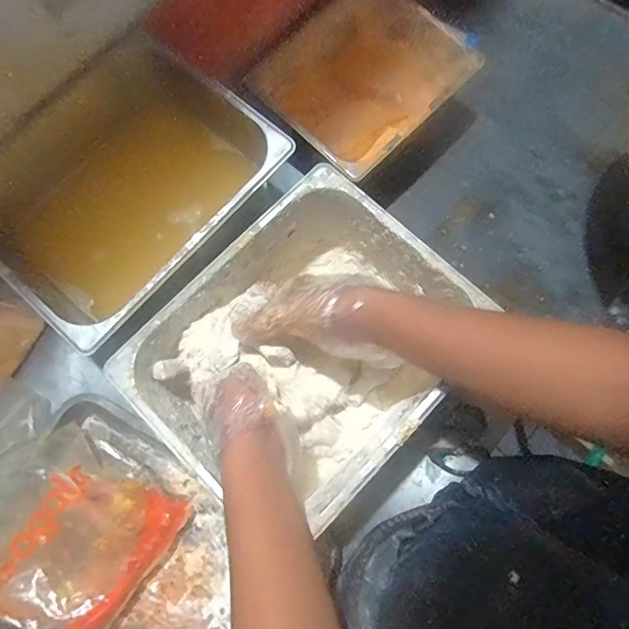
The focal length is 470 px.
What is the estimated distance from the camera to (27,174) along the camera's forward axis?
0.547 m

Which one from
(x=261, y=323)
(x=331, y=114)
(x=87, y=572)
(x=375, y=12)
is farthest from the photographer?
(x=331, y=114)

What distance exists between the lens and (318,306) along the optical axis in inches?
17.78

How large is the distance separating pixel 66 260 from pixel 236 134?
0.901 ft

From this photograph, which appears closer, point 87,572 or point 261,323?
point 261,323

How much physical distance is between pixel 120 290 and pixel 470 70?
71.4 cm

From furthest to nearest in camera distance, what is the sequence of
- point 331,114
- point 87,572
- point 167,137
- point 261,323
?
point 331,114, point 167,137, point 87,572, point 261,323

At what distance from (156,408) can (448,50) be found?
79.3 cm

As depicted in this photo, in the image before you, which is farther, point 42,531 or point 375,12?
point 375,12

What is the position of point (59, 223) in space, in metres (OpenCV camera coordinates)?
(-0.310, -0.111, 0.574)

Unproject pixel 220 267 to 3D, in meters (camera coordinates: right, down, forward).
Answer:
(-0.099, -0.050, 0.500)

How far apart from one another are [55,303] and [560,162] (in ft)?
3.046

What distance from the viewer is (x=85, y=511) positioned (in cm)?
53.9

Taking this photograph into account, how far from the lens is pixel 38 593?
1.714 ft

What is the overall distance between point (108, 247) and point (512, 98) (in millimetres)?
836

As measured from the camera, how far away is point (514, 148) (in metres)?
0.965

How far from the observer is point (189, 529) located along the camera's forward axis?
577 millimetres

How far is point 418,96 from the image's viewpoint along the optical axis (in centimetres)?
91.9

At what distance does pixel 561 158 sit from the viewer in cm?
93.9

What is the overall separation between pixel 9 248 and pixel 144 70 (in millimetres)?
265

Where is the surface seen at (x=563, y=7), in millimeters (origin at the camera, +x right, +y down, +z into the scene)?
(443, -544, 840)

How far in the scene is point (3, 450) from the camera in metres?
0.536

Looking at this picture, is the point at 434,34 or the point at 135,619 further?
the point at 434,34
